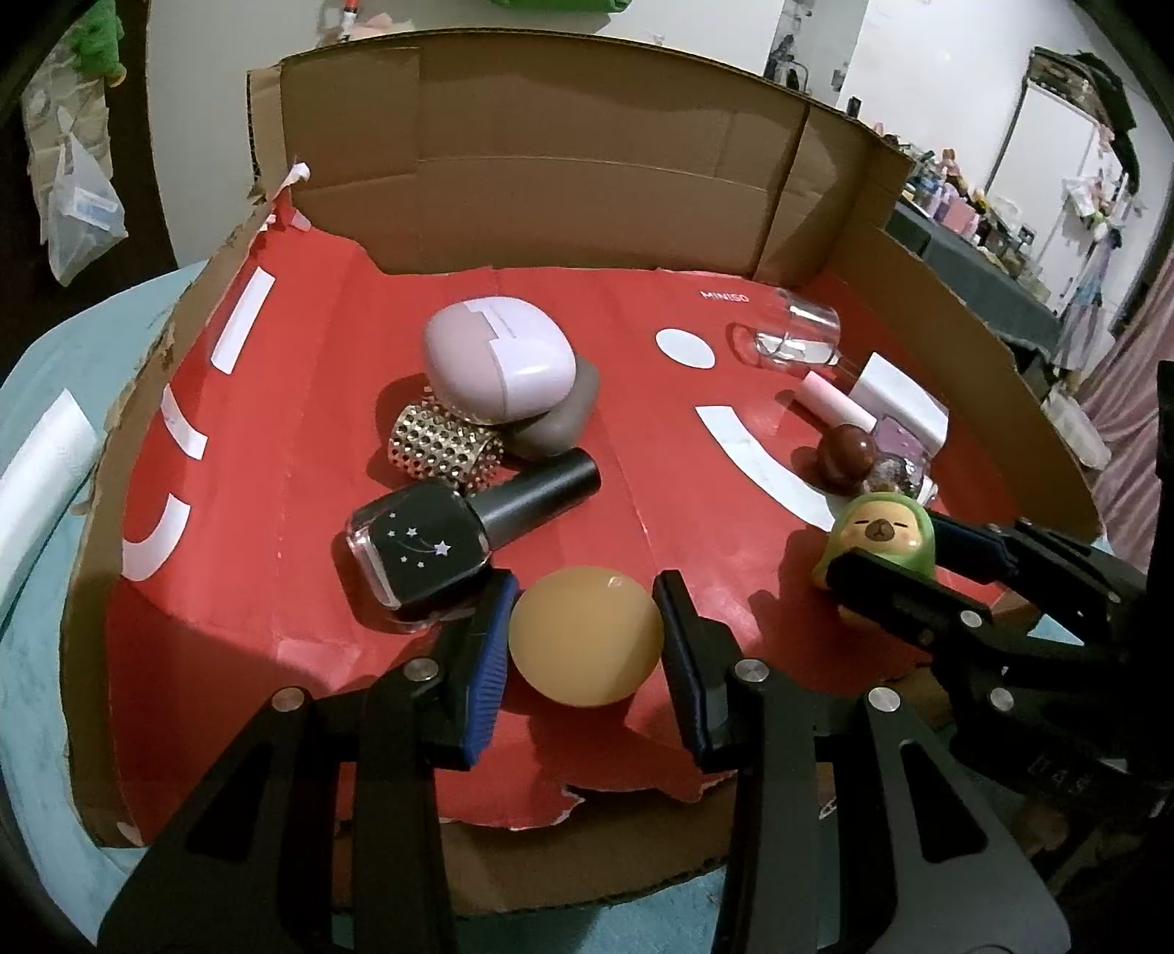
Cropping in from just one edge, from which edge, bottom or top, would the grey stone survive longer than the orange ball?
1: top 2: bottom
2
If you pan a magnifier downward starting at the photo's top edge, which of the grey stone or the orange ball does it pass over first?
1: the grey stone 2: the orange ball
1
